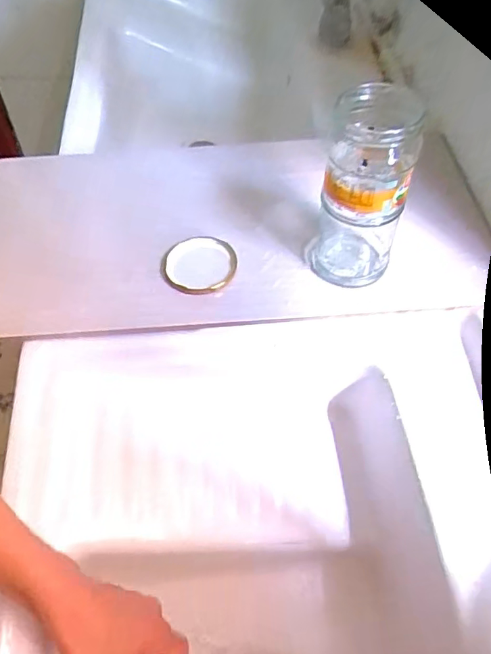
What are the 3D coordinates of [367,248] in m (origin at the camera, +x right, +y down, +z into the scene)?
(0.133, -0.085, 0.557)

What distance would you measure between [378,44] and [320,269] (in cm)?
50.9

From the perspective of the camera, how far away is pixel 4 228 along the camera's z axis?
677 mm

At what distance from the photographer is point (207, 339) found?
21.27 inches

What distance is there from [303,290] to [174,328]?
14.0 centimetres

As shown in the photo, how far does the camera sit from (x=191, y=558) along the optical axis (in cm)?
58.2

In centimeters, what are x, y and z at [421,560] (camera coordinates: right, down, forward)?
(19.0, 25.3, 55.6)

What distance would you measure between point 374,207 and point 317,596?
424 mm

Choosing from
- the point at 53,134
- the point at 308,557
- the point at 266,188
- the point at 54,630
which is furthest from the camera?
the point at 53,134

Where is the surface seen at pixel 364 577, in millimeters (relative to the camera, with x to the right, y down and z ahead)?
(132, 279, 569)

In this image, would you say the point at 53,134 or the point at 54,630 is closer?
the point at 54,630

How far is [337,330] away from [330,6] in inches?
23.45

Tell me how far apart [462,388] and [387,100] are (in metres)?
0.318

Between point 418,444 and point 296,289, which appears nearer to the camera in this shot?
point 296,289

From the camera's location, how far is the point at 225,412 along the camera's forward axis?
537 millimetres

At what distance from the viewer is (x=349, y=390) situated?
0.589 metres

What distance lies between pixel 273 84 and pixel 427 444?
0.712 meters

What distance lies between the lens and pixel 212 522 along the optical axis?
0.514 meters

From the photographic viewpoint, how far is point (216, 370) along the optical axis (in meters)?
0.538

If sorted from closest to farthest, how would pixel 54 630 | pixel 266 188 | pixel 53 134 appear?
pixel 54 630 < pixel 266 188 < pixel 53 134

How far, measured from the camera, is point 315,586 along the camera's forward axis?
0.575 meters

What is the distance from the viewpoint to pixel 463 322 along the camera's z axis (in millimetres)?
537

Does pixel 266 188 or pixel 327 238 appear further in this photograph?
pixel 266 188
